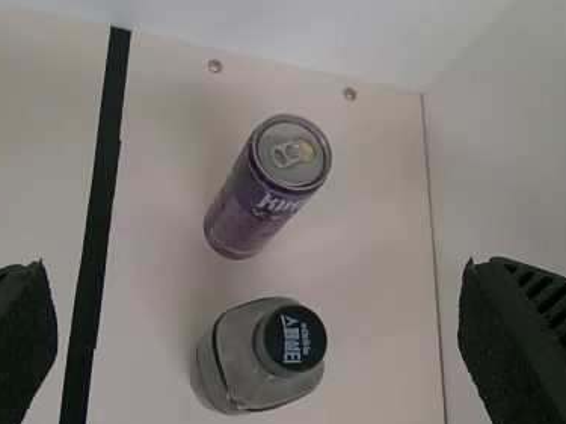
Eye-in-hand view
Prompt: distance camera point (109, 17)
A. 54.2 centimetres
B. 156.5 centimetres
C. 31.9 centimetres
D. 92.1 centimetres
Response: A

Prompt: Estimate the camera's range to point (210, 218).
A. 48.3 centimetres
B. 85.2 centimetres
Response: A

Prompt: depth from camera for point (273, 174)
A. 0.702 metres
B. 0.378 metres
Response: B

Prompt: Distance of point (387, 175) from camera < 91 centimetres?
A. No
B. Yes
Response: B

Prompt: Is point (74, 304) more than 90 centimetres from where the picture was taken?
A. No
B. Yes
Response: A

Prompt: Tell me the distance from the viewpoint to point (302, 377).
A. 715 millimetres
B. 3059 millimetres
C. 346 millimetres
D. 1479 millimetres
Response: C

